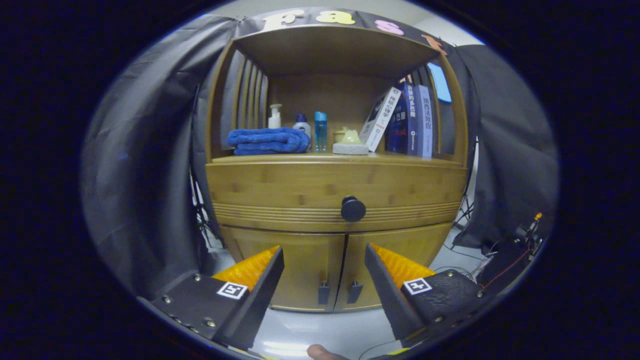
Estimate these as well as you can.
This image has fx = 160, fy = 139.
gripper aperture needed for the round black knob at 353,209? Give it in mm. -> Roughly 38 millimeters.
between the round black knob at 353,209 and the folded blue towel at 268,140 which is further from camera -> The folded blue towel.
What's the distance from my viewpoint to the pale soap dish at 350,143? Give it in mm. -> Roughly 300 millimeters.
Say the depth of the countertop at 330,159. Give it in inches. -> Roughly 10.3 inches.
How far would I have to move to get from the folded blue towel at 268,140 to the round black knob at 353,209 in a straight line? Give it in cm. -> Roughly 22.2 centimeters.
